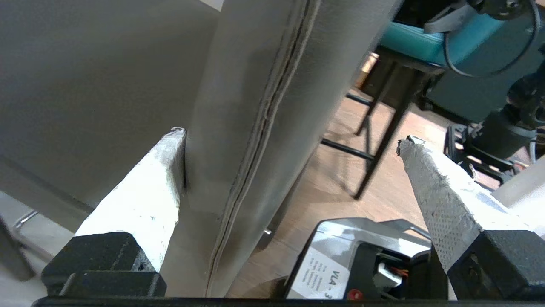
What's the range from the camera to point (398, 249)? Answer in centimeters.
Looks like 61.2 centimeters.

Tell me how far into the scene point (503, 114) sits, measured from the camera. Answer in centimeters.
54.6 centimeters, roughly.

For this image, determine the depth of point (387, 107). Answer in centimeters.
The camera is 161.1 centimeters from point (387, 107).

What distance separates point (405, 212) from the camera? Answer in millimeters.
The depth is 1079 millimeters.

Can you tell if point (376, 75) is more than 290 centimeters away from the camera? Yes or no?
No.

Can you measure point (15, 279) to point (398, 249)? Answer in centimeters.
Somewhere around 84.4 centimeters.

